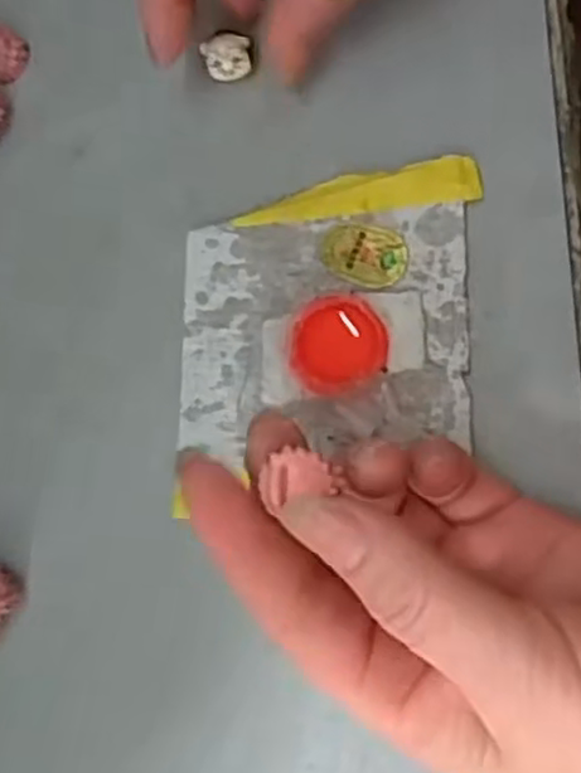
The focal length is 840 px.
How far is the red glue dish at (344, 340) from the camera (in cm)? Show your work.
Edges: (288, 346), (390, 346)
Real size ≈ 3.1 cm
Apparent size = 390 - 288 = 102 px
Distance from the camera = focal length * real size / apparent size = 840 * 3.1 / 102 = 25.5 cm
